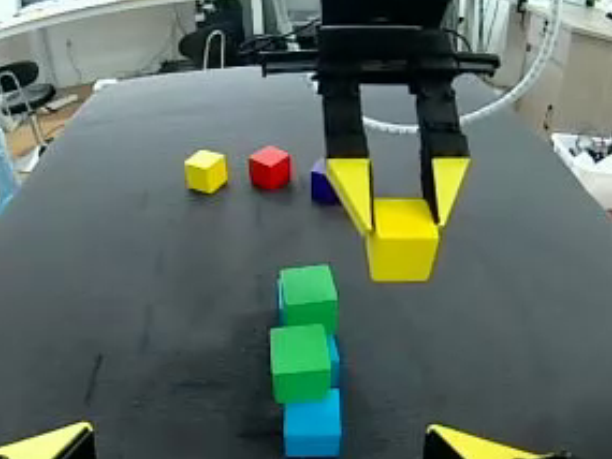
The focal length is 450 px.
Question: Does the bright blue cube @ (x=310, y=419) measure less than 2 centimetres in width? (yes/no)
Answer: No.

Question: From the camera's view, does the yellow cube @ (x=400, y=247) sit to the right or to the left of the green cube @ (x=301, y=354)?
Answer: Right.

Question: Judging by depth from the camera, is the green cube @ (x=301, y=354) farther or closer than the red cube @ (x=271, y=166)?
Answer: Closer.

Question: Is the green cube @ (x=301, y=354) wider than 6 centimetres in width? (yes/no)
Answer: No.

Question: Which horizontal direction does the yellow cube @ (x=400, y=247) take toward the red cube @ (x=271, y=166) in this image, right or left?
Answer: Left.

